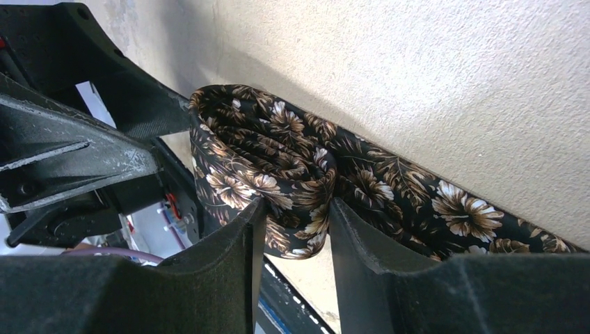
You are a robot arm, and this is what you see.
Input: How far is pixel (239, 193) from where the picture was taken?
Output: 147 millimetres.
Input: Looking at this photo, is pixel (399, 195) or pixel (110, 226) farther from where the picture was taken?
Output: Pixel (110, 226).
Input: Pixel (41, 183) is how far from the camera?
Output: 160 millimetres.
